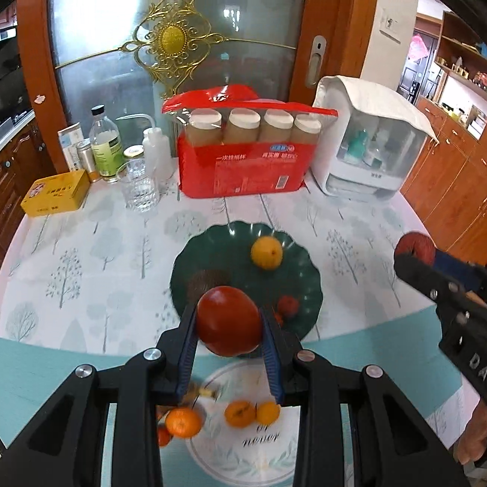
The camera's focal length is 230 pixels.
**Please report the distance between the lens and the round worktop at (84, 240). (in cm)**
That's 41.0 centimeters.

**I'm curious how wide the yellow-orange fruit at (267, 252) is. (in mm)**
It measures about 54 millimeters.

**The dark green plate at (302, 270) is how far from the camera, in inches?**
Its depth is about 15.1 inches.

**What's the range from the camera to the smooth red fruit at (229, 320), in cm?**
Approximately 10.4 centimeters.

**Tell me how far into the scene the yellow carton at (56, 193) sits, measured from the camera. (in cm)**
42.3 centimeters from the camera.

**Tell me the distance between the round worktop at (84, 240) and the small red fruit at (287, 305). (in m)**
It comes to 0.403 meters.

